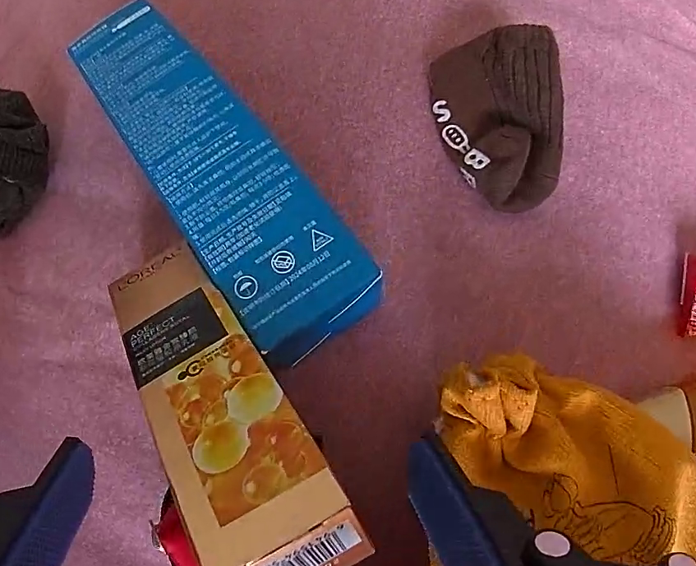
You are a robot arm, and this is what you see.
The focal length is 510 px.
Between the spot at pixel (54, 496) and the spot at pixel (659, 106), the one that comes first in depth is the spot at pixel (54, 496).
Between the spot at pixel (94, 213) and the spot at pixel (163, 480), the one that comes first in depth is the spot at pixel (163, 480).
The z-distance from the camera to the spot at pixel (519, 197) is 19.6 cm.
